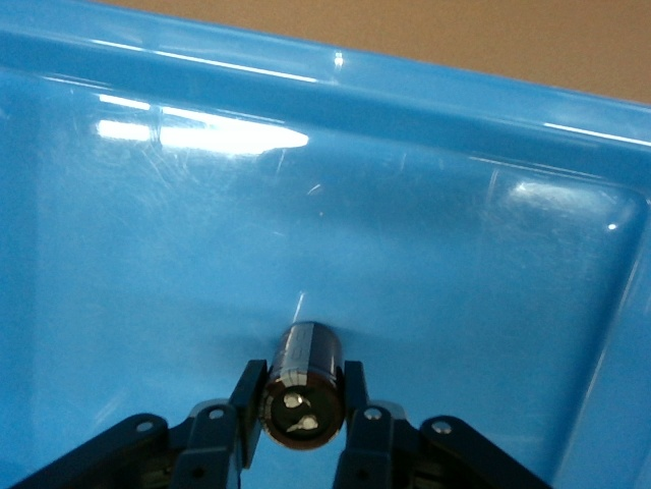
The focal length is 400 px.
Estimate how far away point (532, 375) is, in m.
0.18
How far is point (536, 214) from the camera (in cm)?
16.3
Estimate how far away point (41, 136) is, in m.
0.16
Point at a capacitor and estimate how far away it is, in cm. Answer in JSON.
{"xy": [301, 406], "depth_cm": 13.3}
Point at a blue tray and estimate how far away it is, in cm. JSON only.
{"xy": [211, 185], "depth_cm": 16.4}
